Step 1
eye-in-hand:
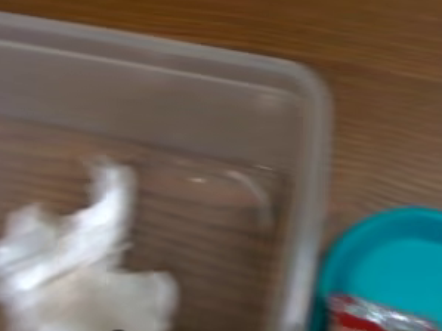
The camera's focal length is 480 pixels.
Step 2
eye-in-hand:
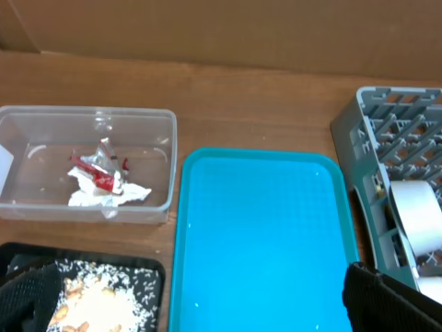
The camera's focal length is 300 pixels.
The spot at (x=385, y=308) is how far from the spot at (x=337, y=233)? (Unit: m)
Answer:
0.493
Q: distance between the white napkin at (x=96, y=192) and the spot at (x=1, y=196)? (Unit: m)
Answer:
0.166
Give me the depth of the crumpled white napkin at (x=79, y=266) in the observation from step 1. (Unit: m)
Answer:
0.263
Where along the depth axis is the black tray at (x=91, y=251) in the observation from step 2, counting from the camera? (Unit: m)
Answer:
0.483
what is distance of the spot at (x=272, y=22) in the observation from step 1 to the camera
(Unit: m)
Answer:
0.306
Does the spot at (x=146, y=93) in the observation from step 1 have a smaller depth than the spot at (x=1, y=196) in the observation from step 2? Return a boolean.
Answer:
True
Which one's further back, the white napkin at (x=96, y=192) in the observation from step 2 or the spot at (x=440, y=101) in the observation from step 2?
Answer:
spot at (x=440, y=101) in the observation from step 2
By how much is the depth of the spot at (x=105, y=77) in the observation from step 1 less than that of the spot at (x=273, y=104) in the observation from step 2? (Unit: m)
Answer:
0.449
